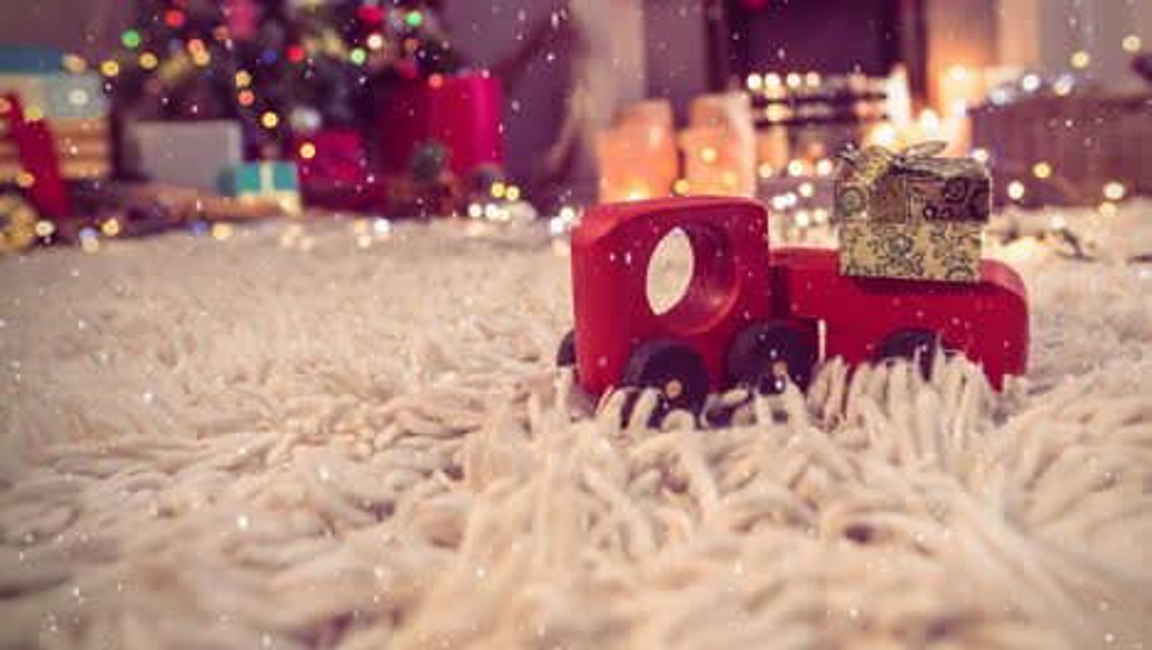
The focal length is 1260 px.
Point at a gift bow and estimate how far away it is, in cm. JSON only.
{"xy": [887, 161], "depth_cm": 54.9}
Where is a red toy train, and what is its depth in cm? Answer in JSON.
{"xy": [764, 306], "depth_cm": 57.1}
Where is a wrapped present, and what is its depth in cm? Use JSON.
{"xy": [912, 215], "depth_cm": 54.7}
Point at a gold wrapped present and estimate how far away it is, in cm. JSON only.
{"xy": [912, 185], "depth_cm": 55.0}
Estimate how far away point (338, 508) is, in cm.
46.7
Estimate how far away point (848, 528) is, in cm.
43.5
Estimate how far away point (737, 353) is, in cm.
55.2
